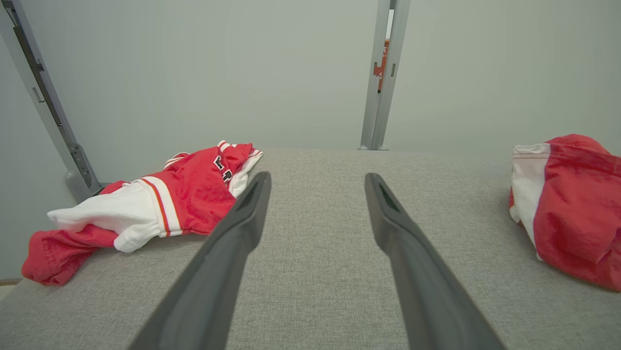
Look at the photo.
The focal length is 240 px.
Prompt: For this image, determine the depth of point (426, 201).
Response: 316mm

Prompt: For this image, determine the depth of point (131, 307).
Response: 196mm

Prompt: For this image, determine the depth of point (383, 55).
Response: 661mm

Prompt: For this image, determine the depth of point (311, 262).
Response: 234mm

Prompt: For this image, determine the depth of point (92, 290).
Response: 210mm

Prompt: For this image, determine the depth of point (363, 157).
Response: 435mm

